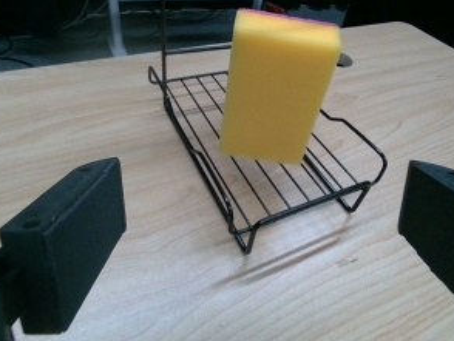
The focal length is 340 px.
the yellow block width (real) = 7 centimetres.
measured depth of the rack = 30 centimetres.
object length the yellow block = 11 centimetres.
